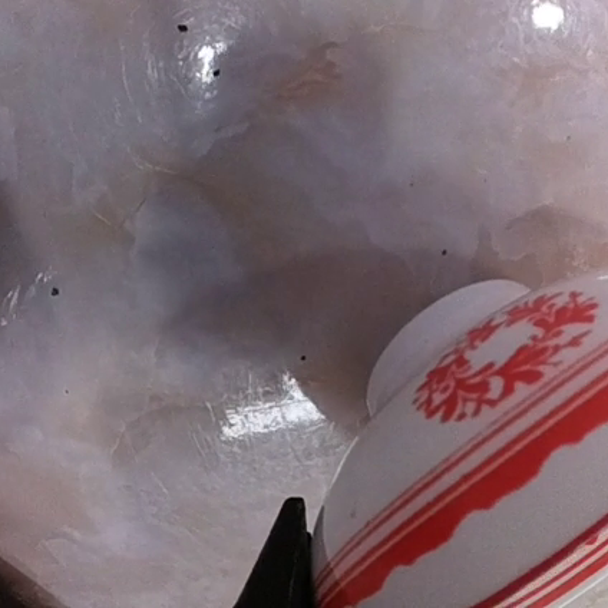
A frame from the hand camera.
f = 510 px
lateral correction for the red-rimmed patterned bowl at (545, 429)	Right.
